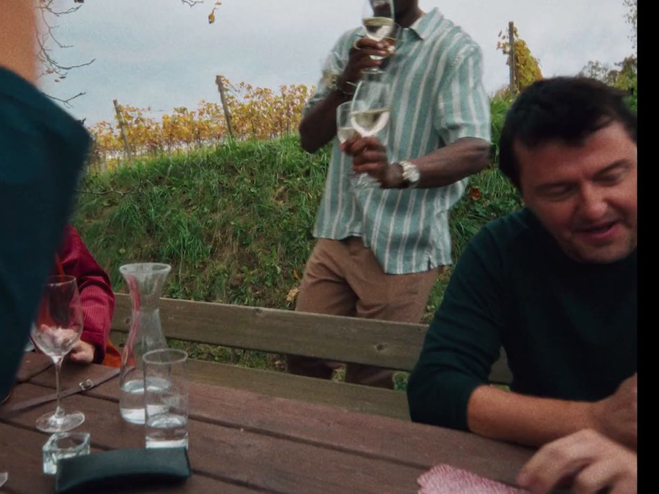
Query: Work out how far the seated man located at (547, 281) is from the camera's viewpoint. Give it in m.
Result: 1.28
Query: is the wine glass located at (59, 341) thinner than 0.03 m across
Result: No.
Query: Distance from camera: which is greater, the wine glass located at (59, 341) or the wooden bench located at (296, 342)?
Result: wooden bench
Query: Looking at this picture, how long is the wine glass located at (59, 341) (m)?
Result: 0.23
